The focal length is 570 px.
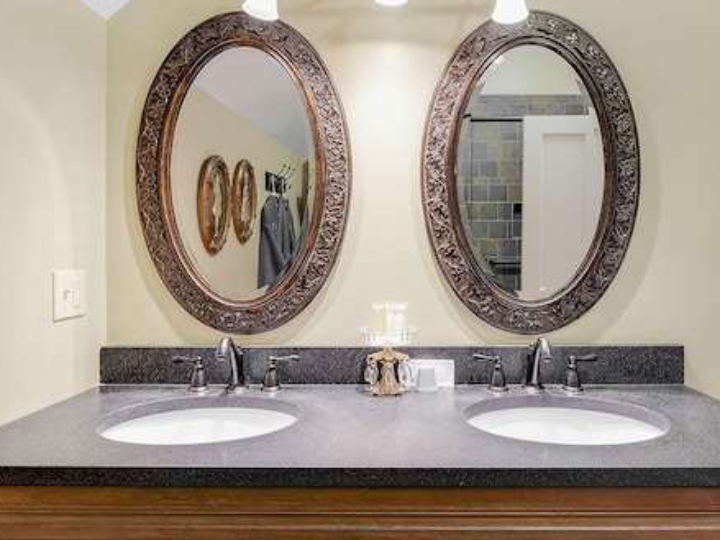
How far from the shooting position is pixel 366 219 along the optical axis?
1.63m

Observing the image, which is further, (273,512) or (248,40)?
(248,40)

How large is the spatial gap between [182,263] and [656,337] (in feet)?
4.49

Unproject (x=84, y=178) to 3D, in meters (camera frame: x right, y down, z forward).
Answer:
(-0.75, -0.25, 1.58)

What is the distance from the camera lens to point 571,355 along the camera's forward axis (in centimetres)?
155

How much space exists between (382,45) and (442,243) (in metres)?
0.60

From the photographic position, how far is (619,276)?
1.59 meters

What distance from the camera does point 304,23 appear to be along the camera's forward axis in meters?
1.63

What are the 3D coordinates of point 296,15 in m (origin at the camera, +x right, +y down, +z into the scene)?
(-0.18, -0.74, 1.63)

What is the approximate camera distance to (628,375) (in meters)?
1.55

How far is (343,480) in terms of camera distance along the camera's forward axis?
998mm

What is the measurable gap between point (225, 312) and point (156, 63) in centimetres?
75

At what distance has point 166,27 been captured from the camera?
1661mm

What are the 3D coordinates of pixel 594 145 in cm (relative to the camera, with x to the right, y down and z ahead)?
(66, -35, 157)

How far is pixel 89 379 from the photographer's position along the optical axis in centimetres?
160

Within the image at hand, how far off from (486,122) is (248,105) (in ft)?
2.24

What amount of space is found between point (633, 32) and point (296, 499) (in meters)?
1.51

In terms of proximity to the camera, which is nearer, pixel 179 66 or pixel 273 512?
pixel 273 512

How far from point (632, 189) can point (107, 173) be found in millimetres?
1507

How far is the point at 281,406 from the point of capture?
1.45 metres

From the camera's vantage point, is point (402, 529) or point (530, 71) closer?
point (402, 529)
